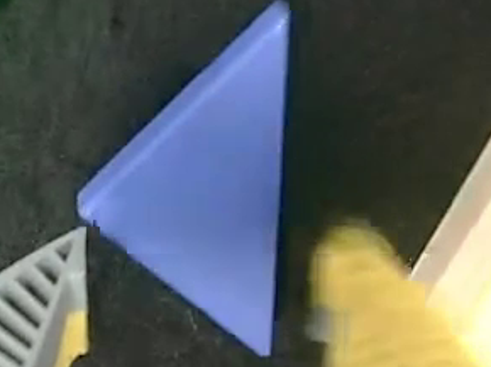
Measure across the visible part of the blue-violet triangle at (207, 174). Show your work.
Real size ≈ 3.0 cm
Edges: (100, 169), (281, 178)
Size in pixels = sqrt((281 - 100)^2 + (178 - 169)^2) = 181 px
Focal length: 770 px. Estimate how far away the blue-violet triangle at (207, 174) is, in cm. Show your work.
Distance from the camera = focal length * real size / size in pixels = 770 * 3.0 / 181 = 12.8 cm
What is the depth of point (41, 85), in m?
0.124
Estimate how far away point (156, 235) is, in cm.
12.9
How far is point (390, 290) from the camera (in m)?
0.110
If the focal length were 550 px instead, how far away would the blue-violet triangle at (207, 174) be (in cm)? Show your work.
Distance from the camera = focal length * real size / size in pixels = 550 * 3.0 / 181 = 9.1 cm
